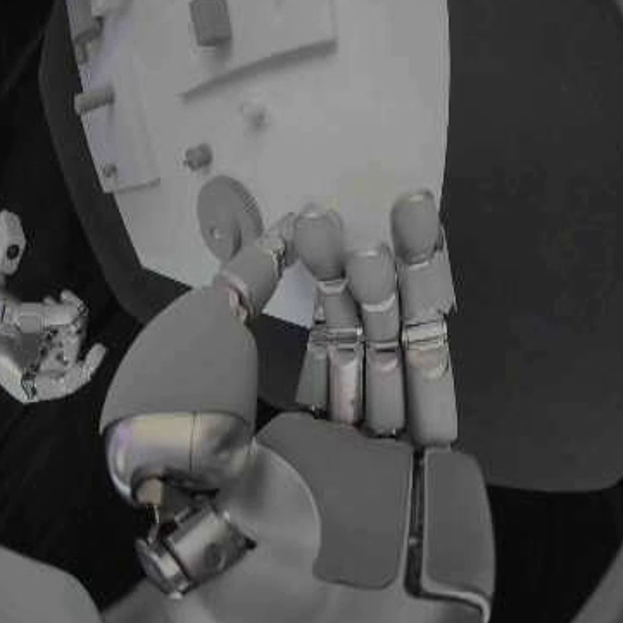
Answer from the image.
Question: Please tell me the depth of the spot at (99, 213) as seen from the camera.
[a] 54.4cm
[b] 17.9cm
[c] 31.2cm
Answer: [c]

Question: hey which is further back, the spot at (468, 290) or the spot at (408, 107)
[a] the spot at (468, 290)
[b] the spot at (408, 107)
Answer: [a]

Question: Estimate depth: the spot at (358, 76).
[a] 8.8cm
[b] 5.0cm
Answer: [a]

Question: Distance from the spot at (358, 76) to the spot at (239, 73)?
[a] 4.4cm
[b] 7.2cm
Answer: [b]

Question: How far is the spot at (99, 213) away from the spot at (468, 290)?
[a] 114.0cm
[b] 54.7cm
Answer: [b]

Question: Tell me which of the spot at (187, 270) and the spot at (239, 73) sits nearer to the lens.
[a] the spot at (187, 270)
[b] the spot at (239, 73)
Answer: [b]

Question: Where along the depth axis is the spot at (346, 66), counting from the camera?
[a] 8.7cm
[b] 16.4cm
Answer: [a]

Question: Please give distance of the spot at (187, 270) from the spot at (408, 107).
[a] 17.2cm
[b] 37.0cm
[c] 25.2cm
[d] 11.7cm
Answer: [c]

